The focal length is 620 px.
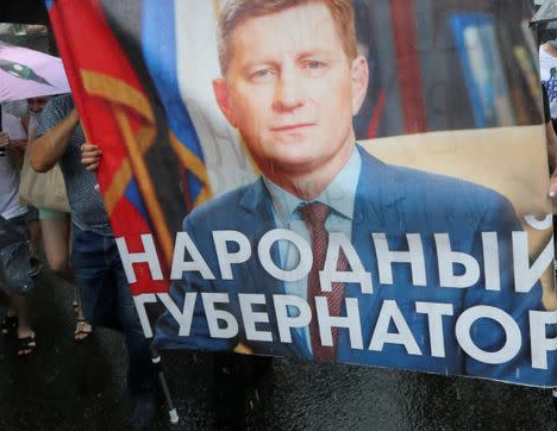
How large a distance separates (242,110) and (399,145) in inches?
22.6

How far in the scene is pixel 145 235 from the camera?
2516 mm

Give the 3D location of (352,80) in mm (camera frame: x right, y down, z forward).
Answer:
(242, -439, 1964)

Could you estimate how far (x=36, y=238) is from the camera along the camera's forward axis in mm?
5029

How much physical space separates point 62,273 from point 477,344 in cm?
250

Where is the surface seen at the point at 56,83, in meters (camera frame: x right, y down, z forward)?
(-1.21, -0.72, 3.39)

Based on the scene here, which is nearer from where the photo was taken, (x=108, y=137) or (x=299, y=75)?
(x=299, y=75)

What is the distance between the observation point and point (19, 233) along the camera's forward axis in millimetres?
1454

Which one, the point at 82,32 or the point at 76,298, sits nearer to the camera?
the point at 82,32

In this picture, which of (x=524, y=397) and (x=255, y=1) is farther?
(x=524, y=397)

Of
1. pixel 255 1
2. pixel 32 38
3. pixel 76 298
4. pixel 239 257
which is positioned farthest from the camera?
pixel 32 38

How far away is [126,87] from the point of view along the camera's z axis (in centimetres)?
232

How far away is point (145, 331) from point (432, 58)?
1676 mm

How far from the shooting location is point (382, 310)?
2.22 m

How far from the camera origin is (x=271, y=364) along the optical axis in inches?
139

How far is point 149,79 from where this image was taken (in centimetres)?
227

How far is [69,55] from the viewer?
233 centimetres

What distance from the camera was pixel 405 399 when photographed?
3.17 m

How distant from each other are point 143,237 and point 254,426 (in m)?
1.20

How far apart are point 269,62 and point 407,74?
48 cm

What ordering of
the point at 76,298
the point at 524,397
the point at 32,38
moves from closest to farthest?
the point at 524,397
the point at 76,298
the point at 32,38

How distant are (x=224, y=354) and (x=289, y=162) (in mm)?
1041

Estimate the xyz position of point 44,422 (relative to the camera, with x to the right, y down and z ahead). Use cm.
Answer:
(-123, 108, 345)
